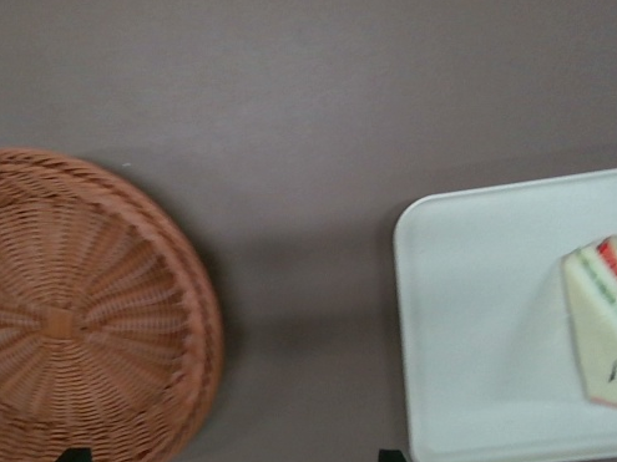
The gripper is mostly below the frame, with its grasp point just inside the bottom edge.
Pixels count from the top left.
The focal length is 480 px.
Looking down the gripper's axis, how far ahead of the tips is the basket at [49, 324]? around 27.4 centimeters
The basket on the left side of the tool? Return a boolean. true
